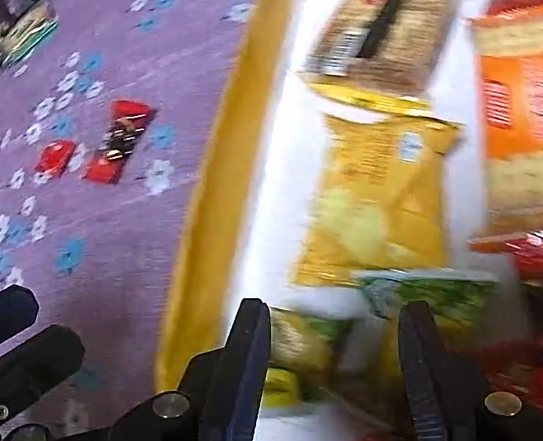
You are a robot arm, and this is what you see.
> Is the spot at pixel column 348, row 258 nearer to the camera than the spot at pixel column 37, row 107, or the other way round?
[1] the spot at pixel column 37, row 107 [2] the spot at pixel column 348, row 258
[2] the spot at pixel column 348, row 258
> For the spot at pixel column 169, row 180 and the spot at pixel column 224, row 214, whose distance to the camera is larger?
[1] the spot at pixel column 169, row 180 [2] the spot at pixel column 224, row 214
[1] the spot at pixel column 169, row 180
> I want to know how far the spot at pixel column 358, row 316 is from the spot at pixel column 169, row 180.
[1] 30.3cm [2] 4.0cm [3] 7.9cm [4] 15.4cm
[4] 15.4cm
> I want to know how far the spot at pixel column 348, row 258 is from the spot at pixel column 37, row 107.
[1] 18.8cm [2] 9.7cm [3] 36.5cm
[3] 36.5cm
